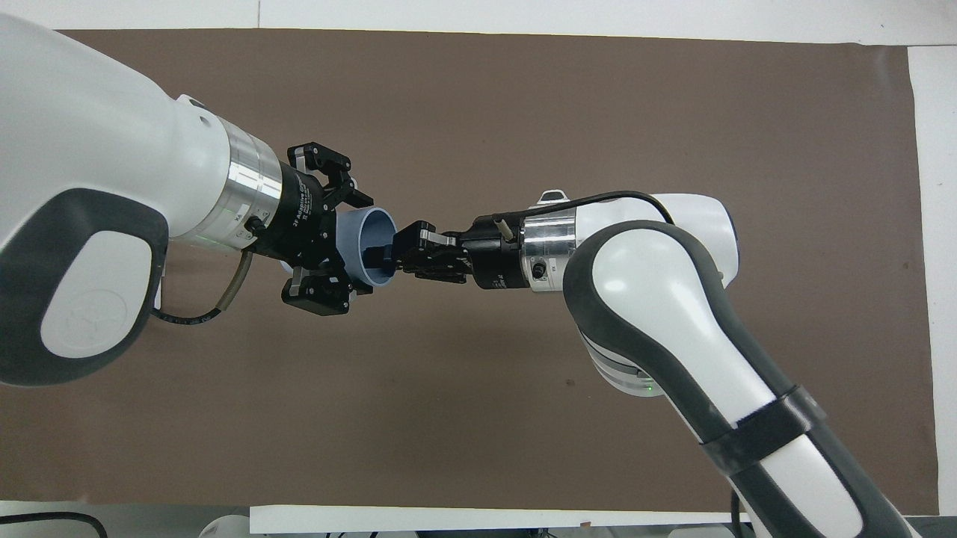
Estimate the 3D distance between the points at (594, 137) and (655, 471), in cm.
56.3
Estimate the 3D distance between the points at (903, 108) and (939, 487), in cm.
63.1
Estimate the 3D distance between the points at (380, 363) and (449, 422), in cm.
15.0
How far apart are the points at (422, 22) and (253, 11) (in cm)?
29.4
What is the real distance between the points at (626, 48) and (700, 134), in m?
0.197
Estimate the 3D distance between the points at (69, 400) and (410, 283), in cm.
57.6
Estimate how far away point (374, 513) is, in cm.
81.7
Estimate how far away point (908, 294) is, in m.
0.848
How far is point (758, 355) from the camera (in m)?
0.303
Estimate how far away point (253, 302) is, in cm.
83.8
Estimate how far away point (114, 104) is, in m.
0.254
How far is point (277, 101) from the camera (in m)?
0.877
